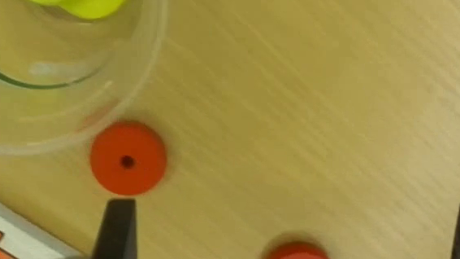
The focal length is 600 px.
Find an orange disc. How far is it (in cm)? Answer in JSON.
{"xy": [127, 156], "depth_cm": 29.4}
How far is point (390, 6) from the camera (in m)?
0.267
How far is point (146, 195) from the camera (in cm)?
30.5
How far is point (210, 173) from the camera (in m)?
0.299
